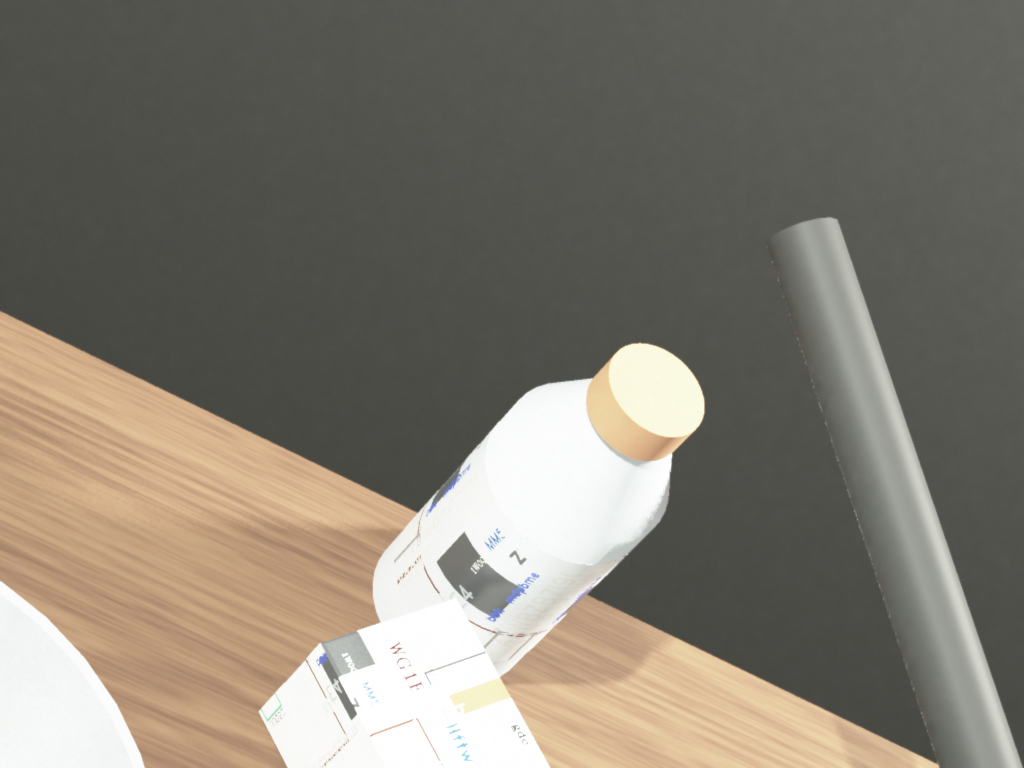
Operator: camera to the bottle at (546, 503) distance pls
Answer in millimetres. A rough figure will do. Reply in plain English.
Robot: Seen from the camera, the bottle at (546, 503) lies at a depth of 768 millimetres.
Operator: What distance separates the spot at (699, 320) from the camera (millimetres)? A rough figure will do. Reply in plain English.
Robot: In camera coordinates, the spot at (699, 320) has a depth of 1232 millimetres.
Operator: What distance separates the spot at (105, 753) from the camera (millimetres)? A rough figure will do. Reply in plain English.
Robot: The spot at (105, 753) sits 703 millimetres from the camera.
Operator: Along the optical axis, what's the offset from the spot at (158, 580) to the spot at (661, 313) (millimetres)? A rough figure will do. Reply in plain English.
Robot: The spot at (661, 313) is more remote from the camera than the spot at (158, 580) by 429 millimetres.
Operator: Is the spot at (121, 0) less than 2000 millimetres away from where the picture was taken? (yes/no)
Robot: Yes.
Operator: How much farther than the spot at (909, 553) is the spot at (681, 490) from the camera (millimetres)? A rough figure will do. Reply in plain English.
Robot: From the camera, the spot at (681, 490) is more distant than the spot at (909, 553) by 545 millimetres.
